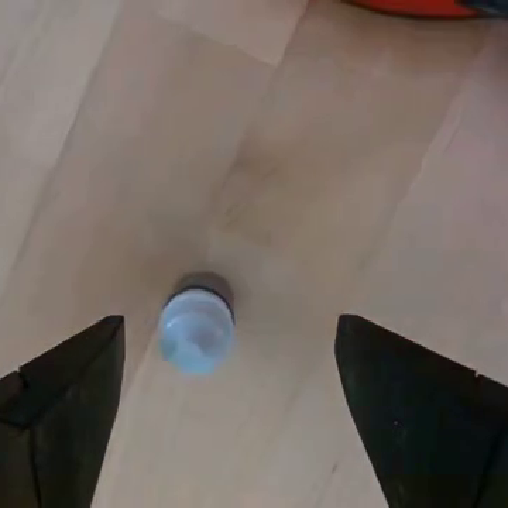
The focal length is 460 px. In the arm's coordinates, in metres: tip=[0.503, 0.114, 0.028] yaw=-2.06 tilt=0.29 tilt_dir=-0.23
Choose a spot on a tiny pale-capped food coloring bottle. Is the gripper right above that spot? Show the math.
Tiny pale-capped food coloring bottle: pixel (196, 329)
Going straight down, the gripper lands at: (235, 328)
Gap right in the picture: about -0.009 m
Gap up in the picture: about 0.001 m
Picture right, in the arm's axes = (cos(yaw), sin(yaw)) = (cos(-2.06), sin(-2.06)) = (-0.470, -0.883)
Picture up, in the arm's axes = (-sin(yaw), cos(yaw)) = (0.883, -0.470)
Move = gap right * picture right + gap up * picture up = -0.009 * (-0.470, -0.883) + 0.001 * (0.883, -0.470) = (0.005, 0.007) m
New position = tip + move = (0.503, 0.114) + (0.005, 0.007) = (0.508, 0.121) m
Length of the move = sqrt(0.005^2 + 0.007^2) = 0.009 m
Lined up (within 0.02 m)? 0.009 < 0.02, so yes
